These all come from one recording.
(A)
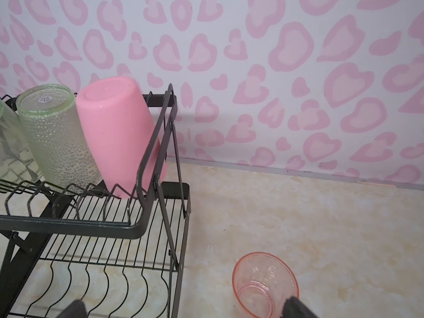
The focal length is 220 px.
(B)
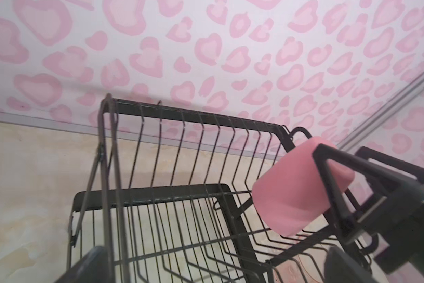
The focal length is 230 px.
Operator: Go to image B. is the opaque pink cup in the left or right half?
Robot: right
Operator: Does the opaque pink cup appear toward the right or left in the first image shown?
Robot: left
